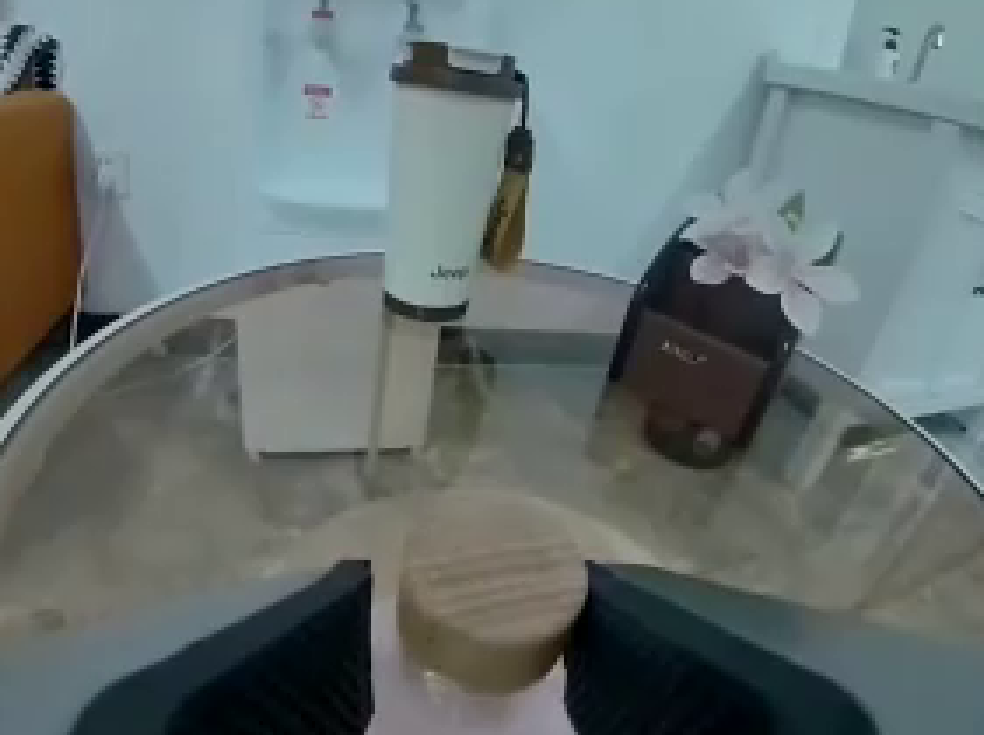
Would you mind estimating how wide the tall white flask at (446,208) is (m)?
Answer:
0.078
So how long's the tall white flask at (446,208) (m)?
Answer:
0.190
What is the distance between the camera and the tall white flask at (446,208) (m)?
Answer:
0.358
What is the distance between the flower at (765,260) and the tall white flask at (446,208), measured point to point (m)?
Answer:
0.205
